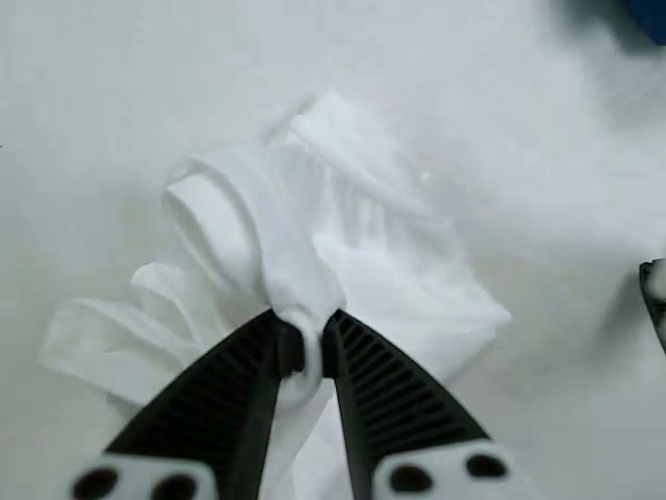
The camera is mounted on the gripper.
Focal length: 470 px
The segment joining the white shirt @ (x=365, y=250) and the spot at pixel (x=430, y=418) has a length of one hundred twenty-six millimetres.
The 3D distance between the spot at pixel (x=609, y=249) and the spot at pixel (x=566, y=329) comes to forty-one millimetres.
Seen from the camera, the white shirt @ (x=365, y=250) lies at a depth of two hundred six millimetres.
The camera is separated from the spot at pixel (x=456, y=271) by two hundred fifteen millimetres.
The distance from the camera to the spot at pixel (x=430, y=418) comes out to eighty-four millimetres.
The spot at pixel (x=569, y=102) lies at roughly two hundred fourteen millimetres from the camera.
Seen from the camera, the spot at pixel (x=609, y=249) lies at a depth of two hundred sixteen millimetres.
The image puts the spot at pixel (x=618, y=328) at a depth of two hundred seventeen millimetres.
